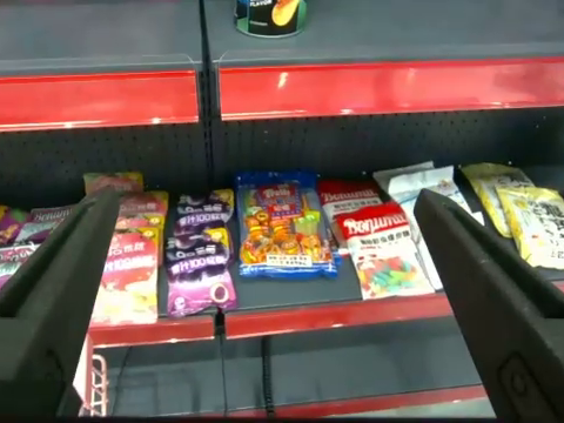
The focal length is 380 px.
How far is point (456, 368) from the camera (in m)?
0.98
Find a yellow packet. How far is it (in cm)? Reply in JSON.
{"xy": [550, 241], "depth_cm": 68.9}
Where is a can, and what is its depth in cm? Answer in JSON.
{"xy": [268, 18], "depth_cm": 32.2}
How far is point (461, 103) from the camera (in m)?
0.32
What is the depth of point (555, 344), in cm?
7.2
